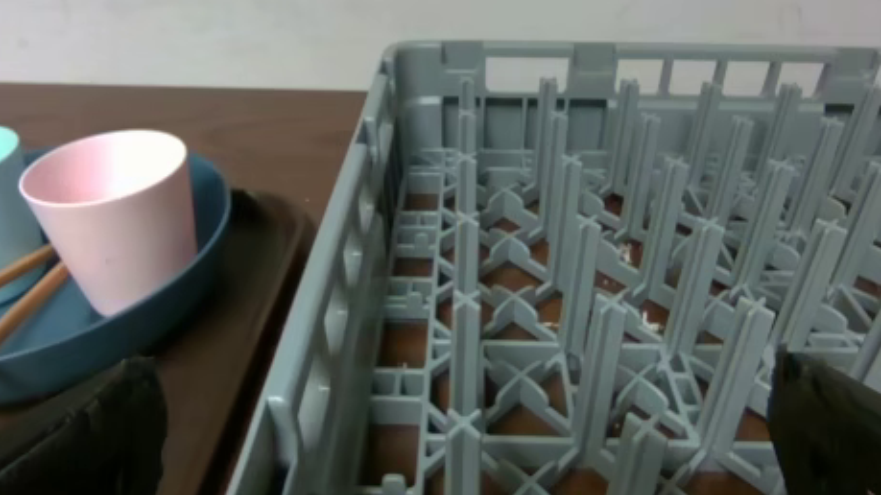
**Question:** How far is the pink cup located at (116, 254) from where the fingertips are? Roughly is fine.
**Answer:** Something like 26 centimetres.

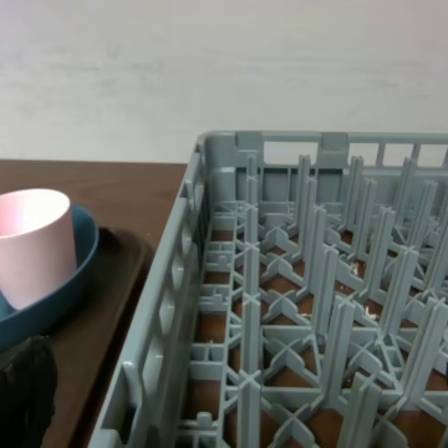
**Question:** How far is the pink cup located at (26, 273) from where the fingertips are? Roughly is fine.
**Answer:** Something like 26 centimetres.

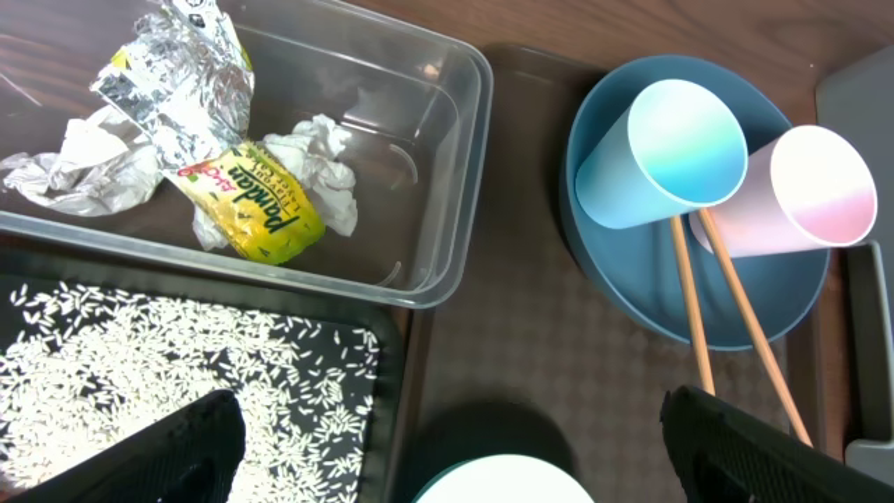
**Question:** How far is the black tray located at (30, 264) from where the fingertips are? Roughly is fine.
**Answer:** Something like 26 centimetres.

